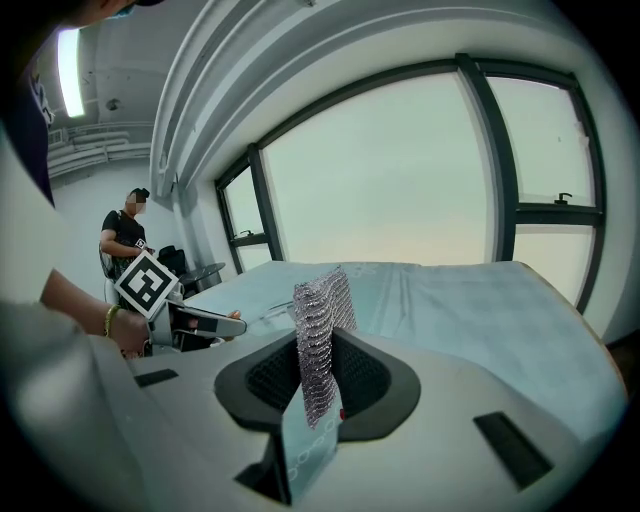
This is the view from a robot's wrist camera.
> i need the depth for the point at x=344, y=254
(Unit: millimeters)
Approximately 1083 mm
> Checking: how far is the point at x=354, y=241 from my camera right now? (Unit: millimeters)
Approximately 1008 mm
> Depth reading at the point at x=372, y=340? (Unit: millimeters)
Approximately 76 mm
